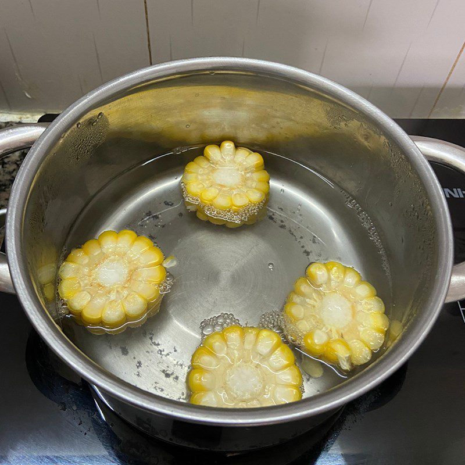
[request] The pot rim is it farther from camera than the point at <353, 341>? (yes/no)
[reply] No.
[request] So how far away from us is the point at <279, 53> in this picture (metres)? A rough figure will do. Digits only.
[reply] 0.47
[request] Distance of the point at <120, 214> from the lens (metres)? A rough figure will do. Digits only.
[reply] 0.48
